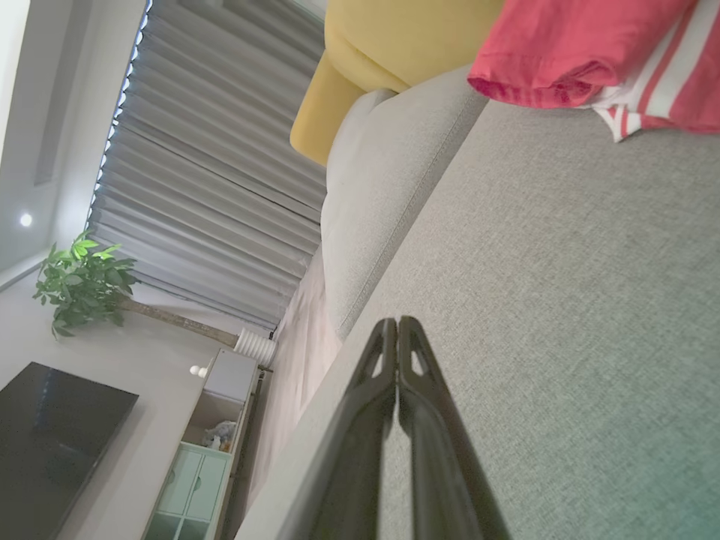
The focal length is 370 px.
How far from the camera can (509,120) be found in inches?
11.41

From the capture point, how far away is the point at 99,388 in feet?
8.634

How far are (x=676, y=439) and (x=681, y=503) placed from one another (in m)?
0.018

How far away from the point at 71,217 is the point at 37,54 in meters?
1.475

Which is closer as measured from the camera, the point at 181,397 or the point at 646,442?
the point at 646,442

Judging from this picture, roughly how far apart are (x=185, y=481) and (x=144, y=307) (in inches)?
72.29

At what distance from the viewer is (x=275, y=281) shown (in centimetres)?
413.3

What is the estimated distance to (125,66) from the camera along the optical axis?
3.230 meters

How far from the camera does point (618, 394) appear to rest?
0.394 feet

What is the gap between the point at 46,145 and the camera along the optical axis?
125.96 inches

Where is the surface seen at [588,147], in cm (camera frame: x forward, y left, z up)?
(18.9, -12.1, 6.5)

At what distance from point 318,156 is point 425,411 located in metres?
2.984

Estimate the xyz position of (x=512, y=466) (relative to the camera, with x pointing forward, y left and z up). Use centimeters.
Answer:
(14.6, -6.5, -8.4)

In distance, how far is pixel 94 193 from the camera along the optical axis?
3662 mm

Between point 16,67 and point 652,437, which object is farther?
point 16,67

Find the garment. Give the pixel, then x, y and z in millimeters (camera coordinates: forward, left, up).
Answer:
(619,61), at (141, -103, 83)

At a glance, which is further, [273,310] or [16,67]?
[273,310]

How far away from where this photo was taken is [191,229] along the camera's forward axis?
12.678 feet
